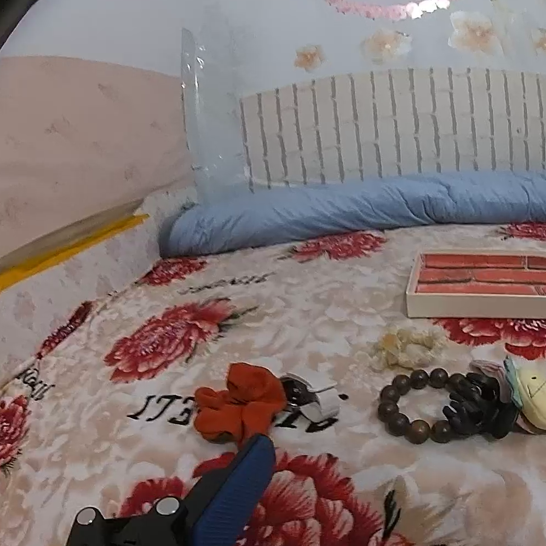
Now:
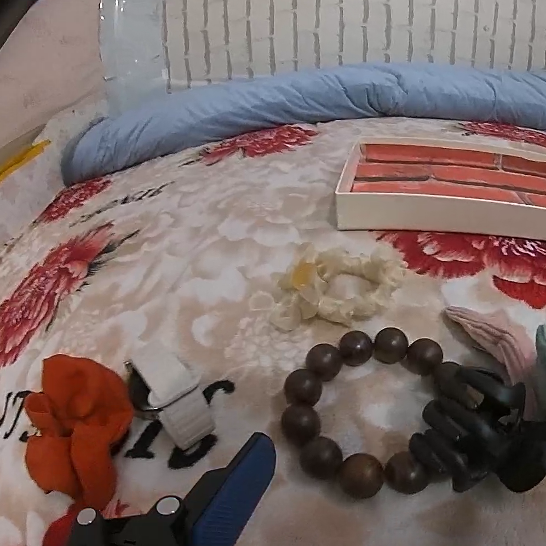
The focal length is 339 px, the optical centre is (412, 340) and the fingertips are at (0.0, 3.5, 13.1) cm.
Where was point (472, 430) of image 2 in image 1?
[475, 408]
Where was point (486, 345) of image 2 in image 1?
[490, 375]
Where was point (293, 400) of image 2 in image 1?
[384, 399]
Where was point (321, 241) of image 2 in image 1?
[398, 324]
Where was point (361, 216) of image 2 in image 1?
[423, 309]
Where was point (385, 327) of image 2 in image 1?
[435, 368]
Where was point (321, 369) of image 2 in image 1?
[400, 386]
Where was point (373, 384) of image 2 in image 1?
[428, 397]
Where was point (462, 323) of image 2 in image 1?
[480, 366]
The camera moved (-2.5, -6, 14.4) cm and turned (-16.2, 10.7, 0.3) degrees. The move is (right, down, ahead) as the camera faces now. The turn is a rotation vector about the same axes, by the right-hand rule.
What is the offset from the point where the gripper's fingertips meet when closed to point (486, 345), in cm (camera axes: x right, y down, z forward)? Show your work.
Match in image 1: (490, 375)
Lens distortion: small
With the camera's turn undone = (490, 375) rotated by (16.2, -10.7, -0.3) degrees = (425, 278)
Parallax in y = 278 - 345 = -67 px
Pixels from centre = 278 - 340 = -62 px
Depth = (focal length * move down - pixels from centre * move ahead) / parallax = (339 * (-6) - (-62) * 14.4) / (-67) = (-2034 - (-892.8)) / (-67) = -1141.2 / (-67) = 17.0 cm
Right of the camera = (x - centre x) * depth / focal length = (486 - 412) * 17.0 / 339 = 3.7 cm
Down from the camera = (y - centre y) * depth / focal length = (345 - 340) * 17.0 / 339 = 0.3 cm
Offset = (right, down, depth) - fingertips = (3.7, 0.3, 17.0) - (0.0, 3.5, 13.1) = (3.7, -3.2, 3.9) cm
Is that point where the fingertips would close? no
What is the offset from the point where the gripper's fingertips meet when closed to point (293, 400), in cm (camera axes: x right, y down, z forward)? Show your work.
Match in image 1: (384, 399)
Lens distortion: small
With the camera's turn undone = (384, 399) rotated by (16.2, -10.7, -0.3) degrees = (319, 303)
Parallax in y = 303 - 400 = -97 px
Pixels from centre = 303 - 340 = -37 px
Depth = (focal length * move down - pixels from centre * move ahead) / parallax = (339 * (-6) - (-37) * 14.4) / (-97) = (-2034 - (-532.8)) / (-97) = -1501.2 / (-97) = 15.5 cm
Right of the camera: about -5.8 cm
Down from the camera: about 2.9 cm
Offset = (right, down, depth) - fingertips = (-5.8, 2.9, 15.5) - (0.0, 3.5, 13.1) = (-5.8, -0.6, 2.4) cm
Is that point where the fingertips would close? no
